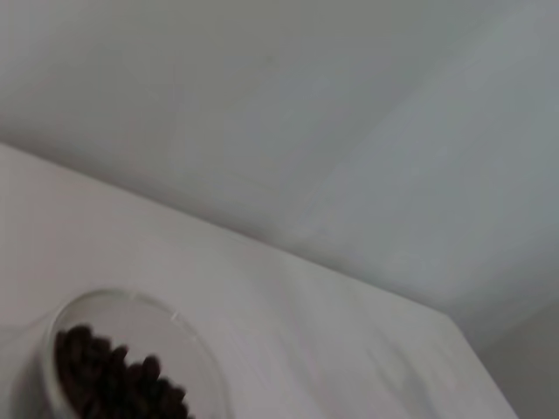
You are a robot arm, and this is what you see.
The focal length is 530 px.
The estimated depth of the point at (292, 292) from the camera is 519 mm.
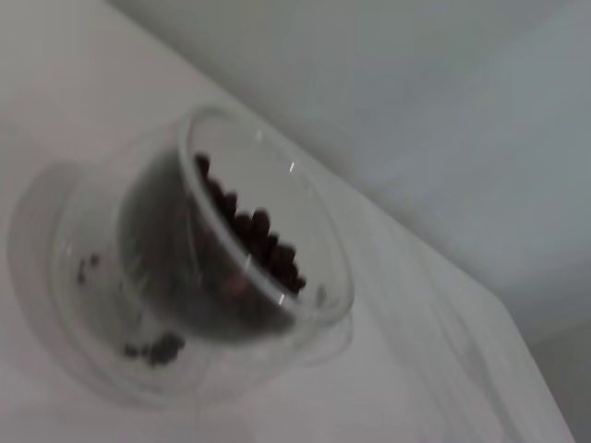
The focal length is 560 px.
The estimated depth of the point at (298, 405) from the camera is 274 mm.
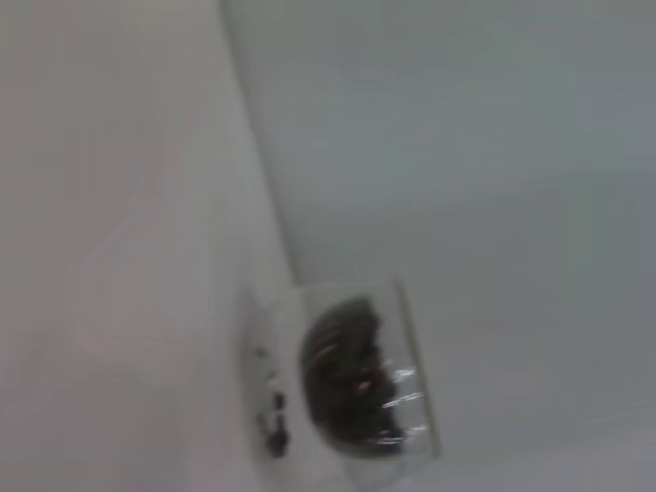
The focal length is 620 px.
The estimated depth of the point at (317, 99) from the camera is 477 mm.
